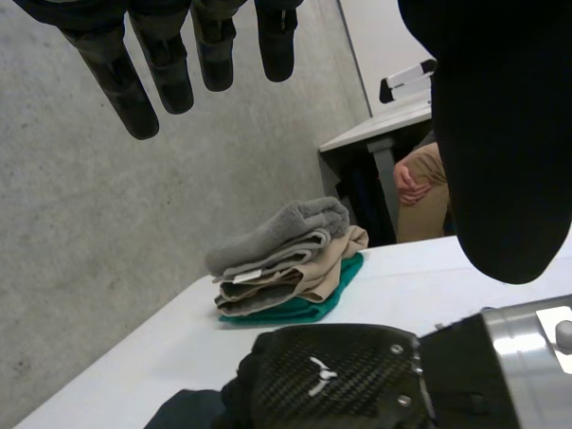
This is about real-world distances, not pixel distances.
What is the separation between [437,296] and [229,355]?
1.006 feet

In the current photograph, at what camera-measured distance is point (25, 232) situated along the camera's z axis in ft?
2.095

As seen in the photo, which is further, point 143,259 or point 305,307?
point 143,259

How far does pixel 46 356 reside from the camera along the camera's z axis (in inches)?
24.78

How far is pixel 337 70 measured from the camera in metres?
2.254

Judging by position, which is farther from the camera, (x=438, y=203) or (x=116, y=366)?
(x=438, y=203)

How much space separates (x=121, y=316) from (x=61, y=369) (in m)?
0.144

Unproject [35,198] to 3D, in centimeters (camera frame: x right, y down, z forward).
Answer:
(-44.9, -2.9, 66.4)

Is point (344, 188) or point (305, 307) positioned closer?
point (305, 307)

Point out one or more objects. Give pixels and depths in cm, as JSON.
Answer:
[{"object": "person", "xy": [430, 171], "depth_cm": 123.4}]

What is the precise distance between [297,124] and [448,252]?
3.769ft

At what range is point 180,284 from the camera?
90.9 centimetres

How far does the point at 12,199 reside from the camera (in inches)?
24.93

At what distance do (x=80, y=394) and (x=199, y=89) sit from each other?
0.843 metres

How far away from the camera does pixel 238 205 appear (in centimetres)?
116.6

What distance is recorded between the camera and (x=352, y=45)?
2.546 m

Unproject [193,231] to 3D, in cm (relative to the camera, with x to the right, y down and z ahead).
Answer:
(-24.4, 4.5, 98.5)

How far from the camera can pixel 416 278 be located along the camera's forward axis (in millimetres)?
567
